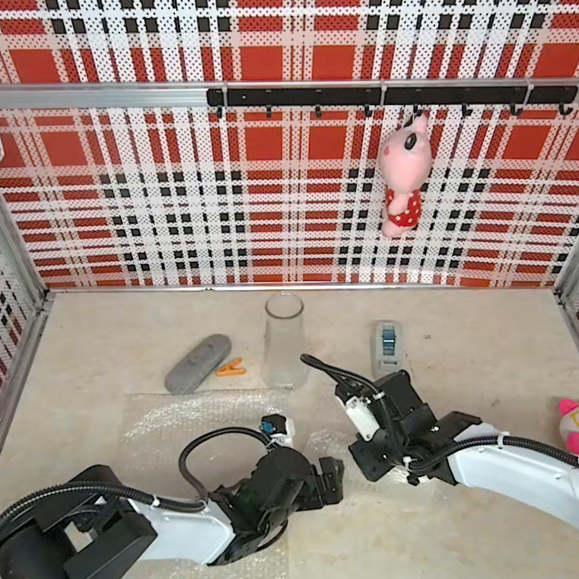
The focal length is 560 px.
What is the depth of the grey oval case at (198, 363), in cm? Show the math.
True size ~ 16.3 cm
Endpoints: (170, 391), (226, 335)
Size in the image = sqrt((226 - 170)**2 + (391 - 335)**2) = 79 px
Distance from the camera = focal length * true size / size in the image = 560 * 16.3 / 79 = 115.5 cm
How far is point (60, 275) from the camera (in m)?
1.252
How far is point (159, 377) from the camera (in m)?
1.089
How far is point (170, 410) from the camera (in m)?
1.016
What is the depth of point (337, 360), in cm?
112.0
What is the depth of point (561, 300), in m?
1.249
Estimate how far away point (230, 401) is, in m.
1.032
